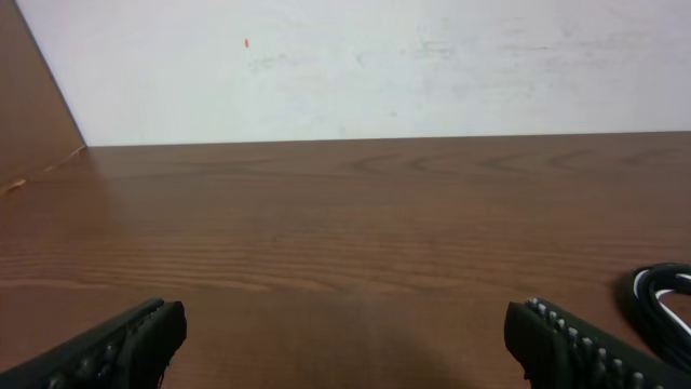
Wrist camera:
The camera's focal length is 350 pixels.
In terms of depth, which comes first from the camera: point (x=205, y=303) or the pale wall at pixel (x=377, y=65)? point (x=205, y=303)
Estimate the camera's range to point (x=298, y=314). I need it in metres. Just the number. 0.303
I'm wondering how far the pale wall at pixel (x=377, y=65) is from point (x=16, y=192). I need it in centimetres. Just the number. 58.5
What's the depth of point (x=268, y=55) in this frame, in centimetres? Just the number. 55.6
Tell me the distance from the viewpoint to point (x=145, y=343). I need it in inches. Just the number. 3.3
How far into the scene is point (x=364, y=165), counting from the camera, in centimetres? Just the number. 53.2
